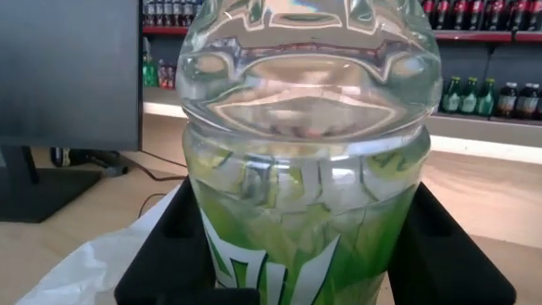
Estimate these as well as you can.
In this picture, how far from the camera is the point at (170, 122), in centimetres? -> 58.2 cm
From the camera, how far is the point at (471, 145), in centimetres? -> 32.6 cm
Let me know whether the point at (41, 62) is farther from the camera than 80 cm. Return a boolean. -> false
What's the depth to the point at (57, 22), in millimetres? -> 480 mm
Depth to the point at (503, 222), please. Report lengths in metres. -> 0.416 m
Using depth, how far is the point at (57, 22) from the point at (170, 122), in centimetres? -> 22.8 cm
